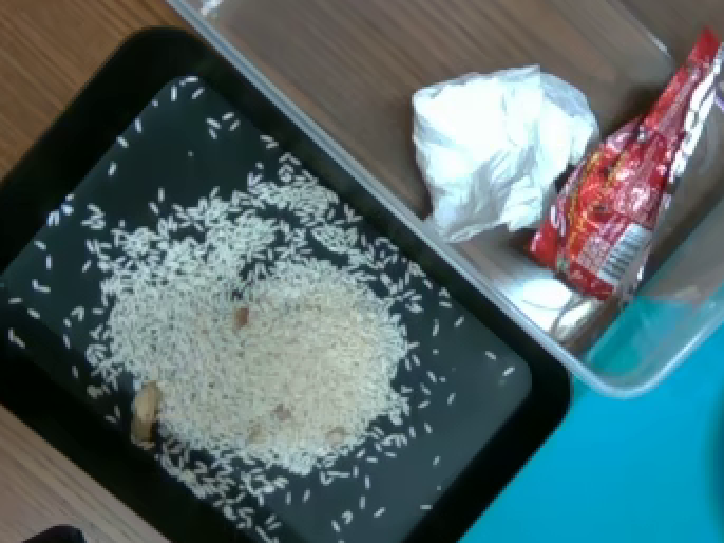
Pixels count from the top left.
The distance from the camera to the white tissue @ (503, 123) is 31.0 centimetres.
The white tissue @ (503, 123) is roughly 8.6 centimetres across.
